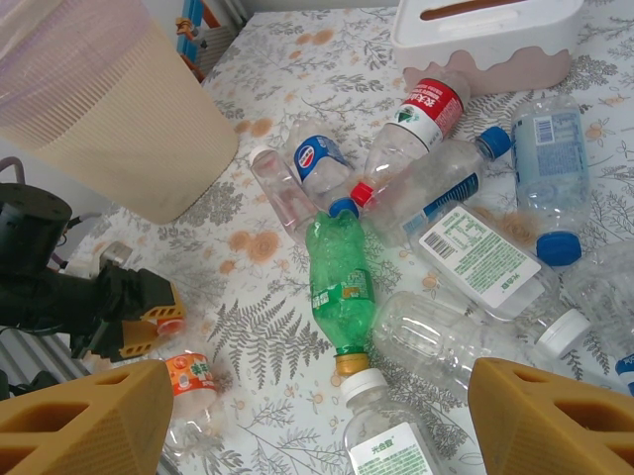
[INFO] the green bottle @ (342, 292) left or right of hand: right
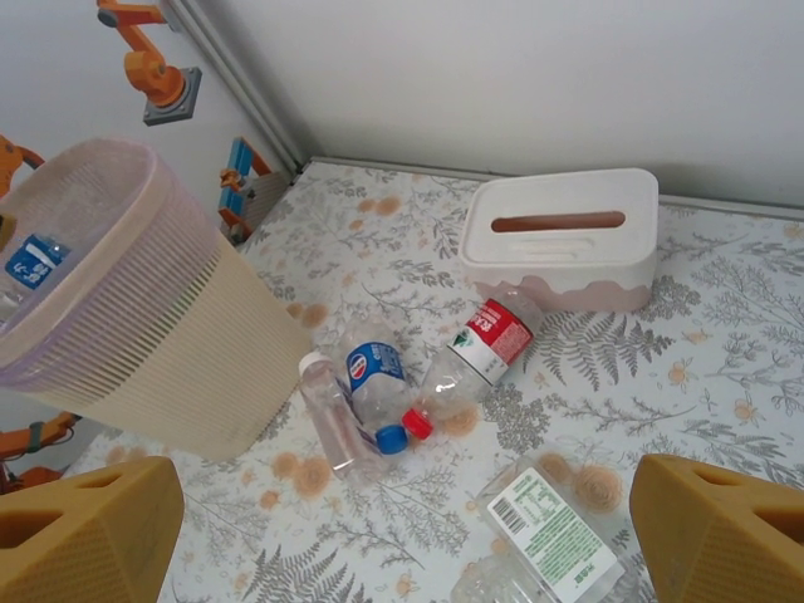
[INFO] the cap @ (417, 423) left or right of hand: right
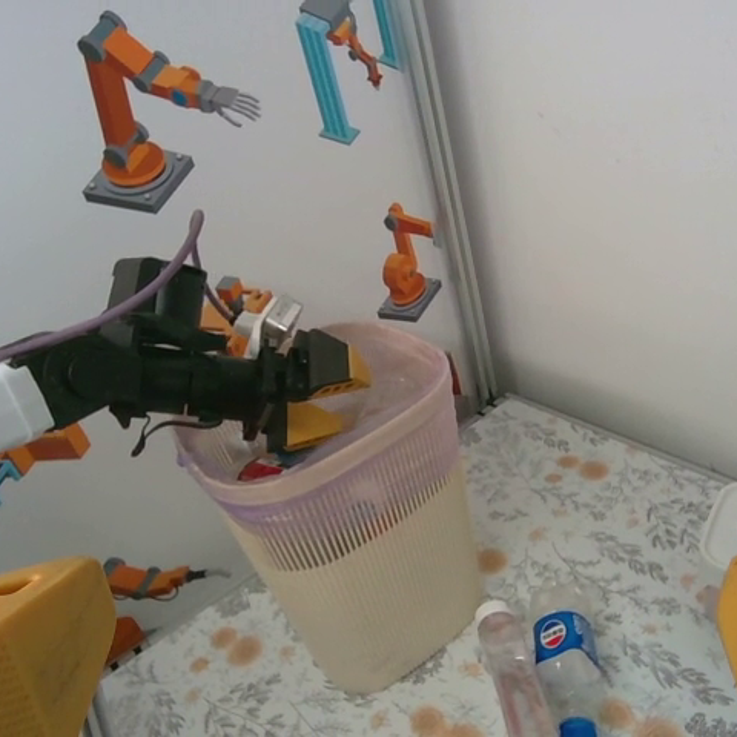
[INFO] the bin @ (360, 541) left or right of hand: left
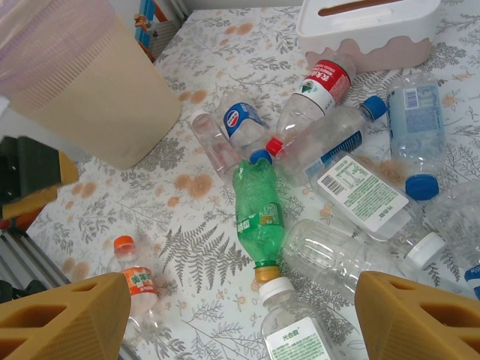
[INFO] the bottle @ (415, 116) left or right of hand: right
